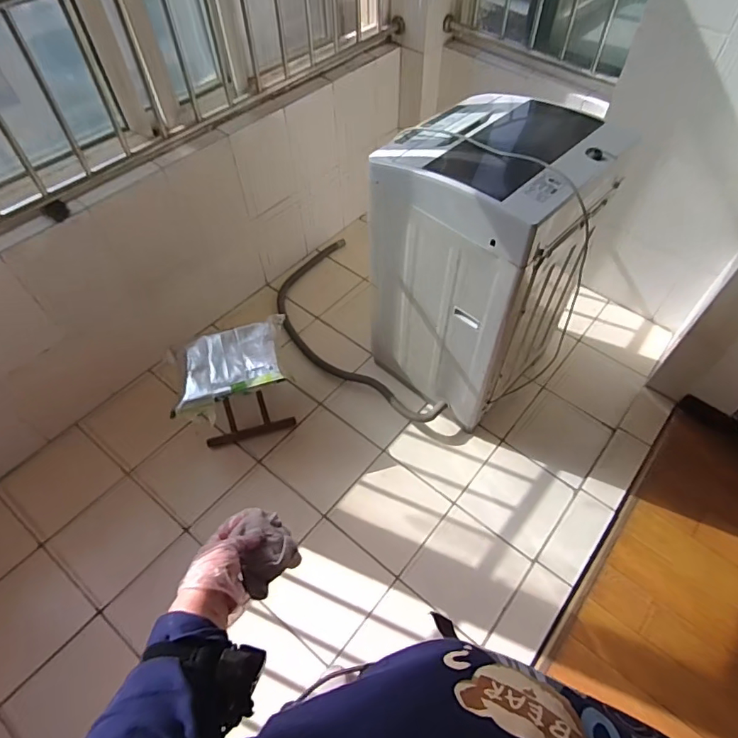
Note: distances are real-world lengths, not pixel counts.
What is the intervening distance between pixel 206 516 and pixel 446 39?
2.06 m

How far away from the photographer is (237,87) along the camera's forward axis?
165.5cm

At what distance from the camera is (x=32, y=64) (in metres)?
1.23

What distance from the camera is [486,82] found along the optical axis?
2.08 m

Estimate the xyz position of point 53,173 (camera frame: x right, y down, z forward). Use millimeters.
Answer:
(-820, -507, 1365)

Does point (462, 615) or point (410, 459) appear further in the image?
point (410, 459)

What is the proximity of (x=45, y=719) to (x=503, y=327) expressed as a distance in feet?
5.21

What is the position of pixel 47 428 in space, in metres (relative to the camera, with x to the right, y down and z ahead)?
(-1.075, 0.205, 1.712)

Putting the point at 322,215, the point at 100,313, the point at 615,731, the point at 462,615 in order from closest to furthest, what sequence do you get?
the point at 615,731 < the point at 462,615 < the point at 100,313 < the point at 322,215

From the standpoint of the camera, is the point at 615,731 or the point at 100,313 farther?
the point at 100,313

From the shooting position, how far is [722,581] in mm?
1346

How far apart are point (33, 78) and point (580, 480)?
6.113ft

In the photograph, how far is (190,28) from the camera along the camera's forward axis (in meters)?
1.47

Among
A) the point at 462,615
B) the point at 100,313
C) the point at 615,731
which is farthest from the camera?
the point at 100,313

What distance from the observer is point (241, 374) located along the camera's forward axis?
1553 millimetres

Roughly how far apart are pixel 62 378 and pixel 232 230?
0.78 meters

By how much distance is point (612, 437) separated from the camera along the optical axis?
1.70 meters

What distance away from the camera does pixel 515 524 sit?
152.7 cm

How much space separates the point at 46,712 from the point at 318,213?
1943 millimetres

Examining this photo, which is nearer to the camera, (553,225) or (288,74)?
(553,225)

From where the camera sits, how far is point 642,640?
1255mm

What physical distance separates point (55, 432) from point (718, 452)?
7.622 feet

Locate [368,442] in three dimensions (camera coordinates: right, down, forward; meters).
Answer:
(0.002, 0.258, 1.699)
